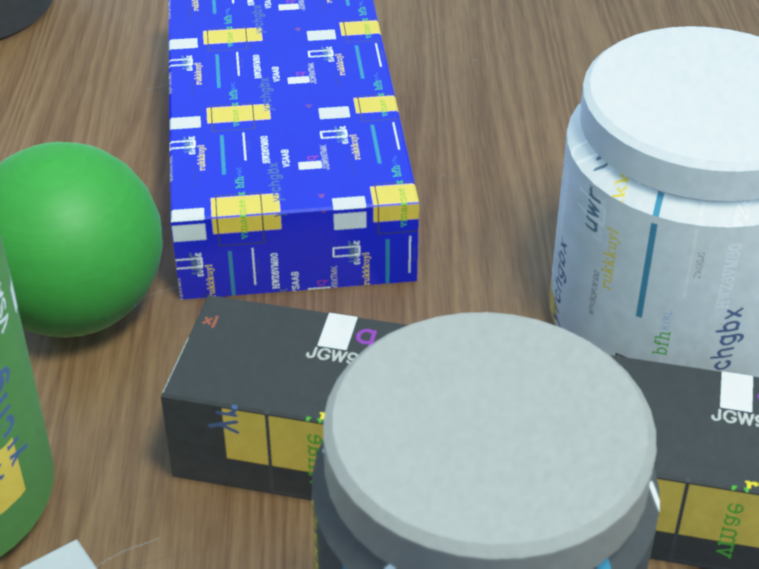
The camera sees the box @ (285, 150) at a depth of 51.0 cm.
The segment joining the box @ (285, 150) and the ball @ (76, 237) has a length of 9.5 cm.
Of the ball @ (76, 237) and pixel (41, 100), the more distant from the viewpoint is pixel (41, 100).
